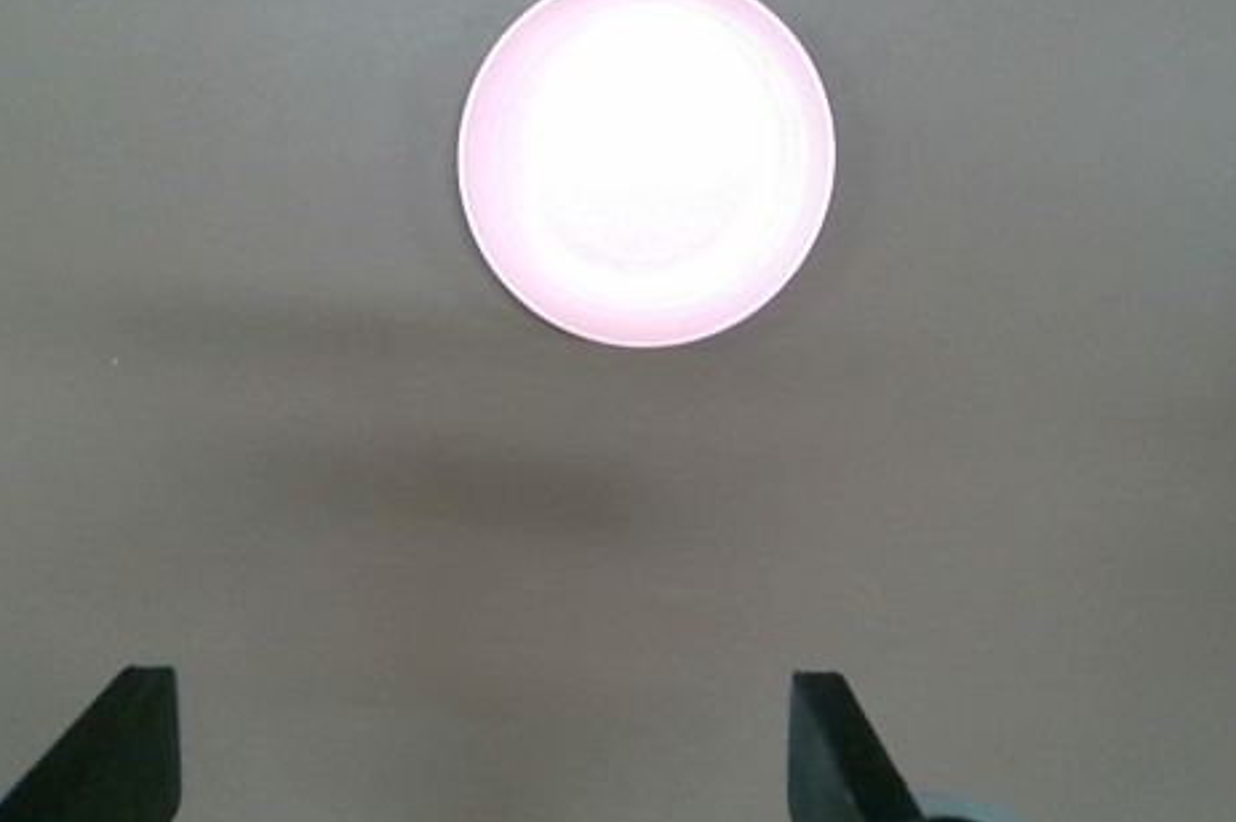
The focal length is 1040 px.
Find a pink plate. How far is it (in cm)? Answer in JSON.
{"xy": [647, 132], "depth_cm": 55.6}
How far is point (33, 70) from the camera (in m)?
0.541
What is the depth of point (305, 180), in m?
0.557
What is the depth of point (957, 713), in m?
0.633
